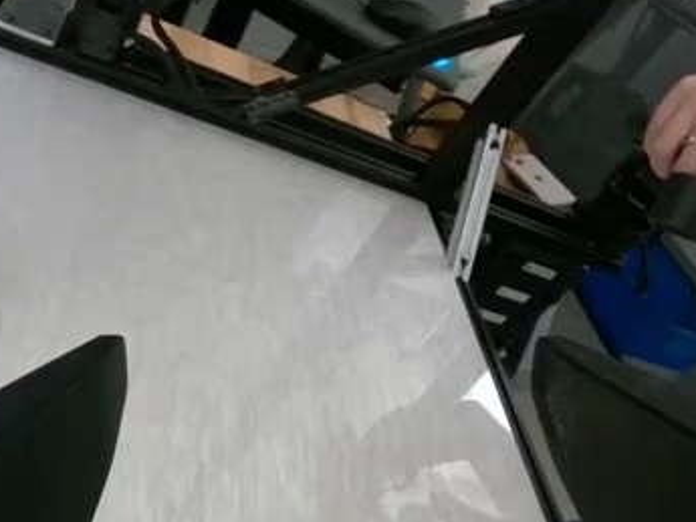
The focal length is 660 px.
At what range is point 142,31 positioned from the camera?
0.62 meters

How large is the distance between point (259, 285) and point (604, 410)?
1.336 feet

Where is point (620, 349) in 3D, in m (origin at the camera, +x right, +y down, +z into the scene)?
(0.968, 0.318, 2.489)

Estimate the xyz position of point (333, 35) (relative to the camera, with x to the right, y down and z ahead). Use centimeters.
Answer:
(-2.1, -29.8, 85.7)

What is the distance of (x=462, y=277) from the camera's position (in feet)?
2.14

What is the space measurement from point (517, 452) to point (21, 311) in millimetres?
370

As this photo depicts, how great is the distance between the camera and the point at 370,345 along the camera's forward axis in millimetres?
507

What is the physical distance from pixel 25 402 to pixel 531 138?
54.96 inches

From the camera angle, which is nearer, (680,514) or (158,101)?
(680,514)

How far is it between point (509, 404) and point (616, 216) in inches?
13.69

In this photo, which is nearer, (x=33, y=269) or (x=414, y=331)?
(x=33, y=269)

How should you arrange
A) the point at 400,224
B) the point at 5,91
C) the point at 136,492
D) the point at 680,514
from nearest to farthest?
1. the point at 680,514
2. the point at 136,492
3. the point at 5,91
4. the point at 400,224

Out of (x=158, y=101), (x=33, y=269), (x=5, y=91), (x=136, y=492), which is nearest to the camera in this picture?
(x=136, y=492)

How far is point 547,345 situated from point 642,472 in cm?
2.7

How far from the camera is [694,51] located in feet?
4.12

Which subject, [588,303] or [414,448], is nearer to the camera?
[414,448]

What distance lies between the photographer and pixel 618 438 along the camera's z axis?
89 millimetres

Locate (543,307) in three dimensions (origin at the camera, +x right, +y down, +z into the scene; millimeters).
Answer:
(240, 57, 852)

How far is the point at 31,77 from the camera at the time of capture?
51.0 centimetres

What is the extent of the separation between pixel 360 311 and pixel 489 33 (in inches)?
11.36

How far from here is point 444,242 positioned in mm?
683

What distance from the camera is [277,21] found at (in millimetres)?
871

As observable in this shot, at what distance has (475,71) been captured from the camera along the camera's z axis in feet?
2.81
